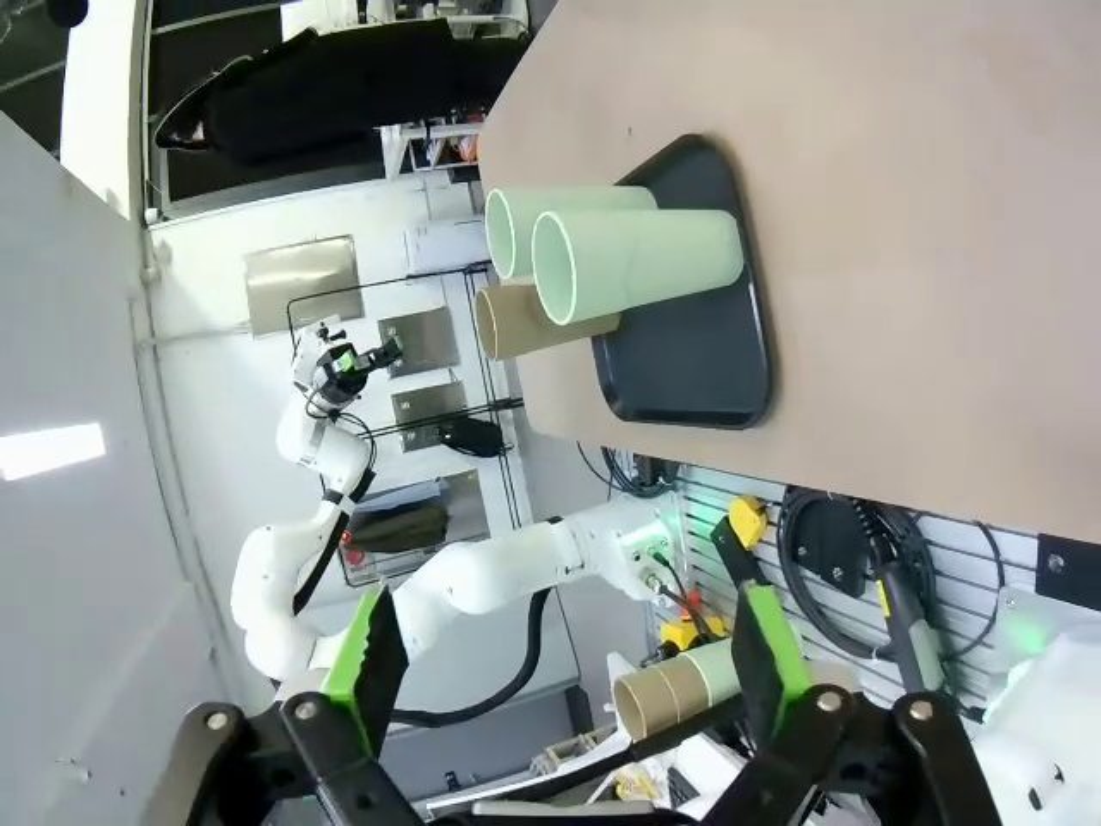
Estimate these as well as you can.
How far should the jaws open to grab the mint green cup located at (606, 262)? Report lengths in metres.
0.071m

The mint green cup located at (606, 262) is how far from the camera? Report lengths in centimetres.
43.3cm

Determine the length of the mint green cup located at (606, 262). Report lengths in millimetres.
169mm

